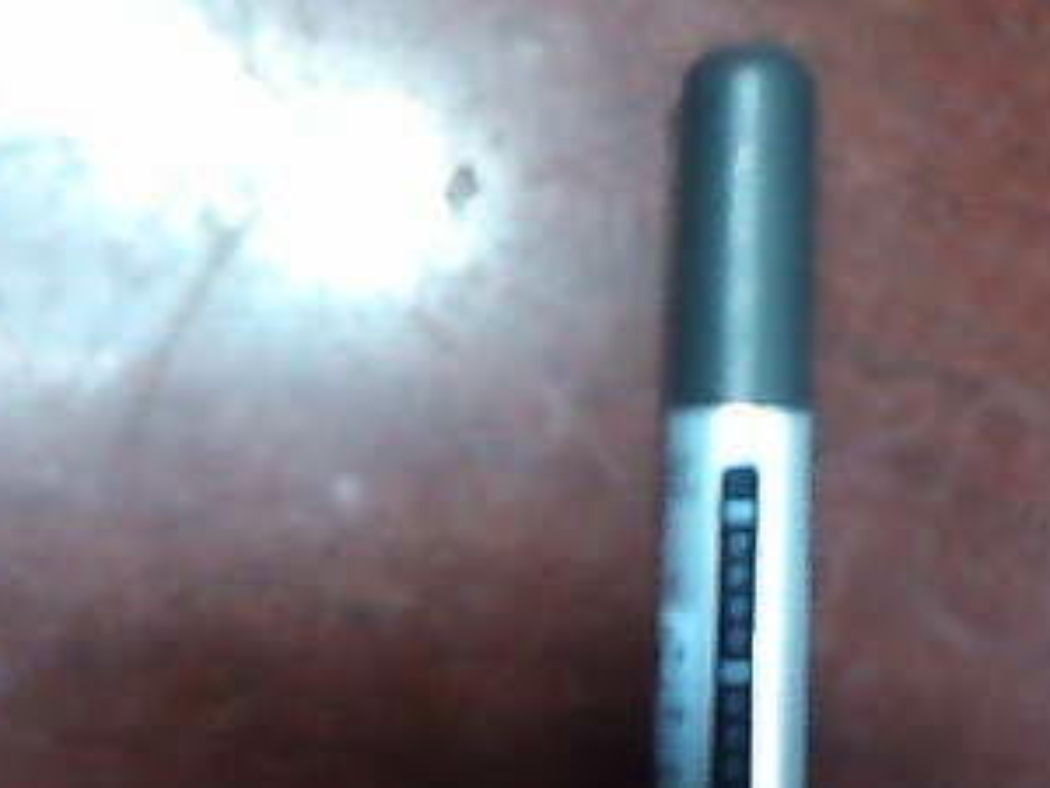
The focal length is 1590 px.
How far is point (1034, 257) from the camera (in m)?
0.112
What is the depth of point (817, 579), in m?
0.110
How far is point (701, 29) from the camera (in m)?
0.109
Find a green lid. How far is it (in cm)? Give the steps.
Position in the image: (747, 103)
Endpoints: (739, 402), (745, 48)
Span in pixels = √((745 − 739)² + (402 − 48)²) = 354 px
True span ≈ 2.3 cm
Depth = focal length × true span ÷ span in pixels = 1590 × 2.3 ÷ 354 = 10.3 cm
